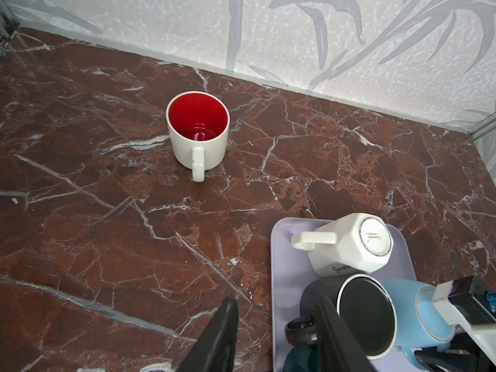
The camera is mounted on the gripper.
In this photo, which edge of the black mug seen at (357, 295) faces toward the white mug seen at (196, 112): right or left? -> Left.
If the photo were rotated 90 degrees clockwise, which would be further right: the handle seen at (303, 241) or the light blue mug seen at (422, 329)? -> The handle.
Does the light blue mug seen at (422, 329) lie within pixel columns width / 2 to width? -> Yes.
To move the light blue mug seen at (422, 329) off the picture by the shortest route, should it be slid right or left? -> Right.
Scanning upward from the bottom edge of the image, which of the white mug seen at (196, 112) or the black mug seen at (357, 295) do you hit first? -> The black mug.
Measuring distance in pixels from the image's bottom edge, which of the white mug seen at (196, 112) or the light blue mug seen at (422, 329) is closer? -> The light blue mug.
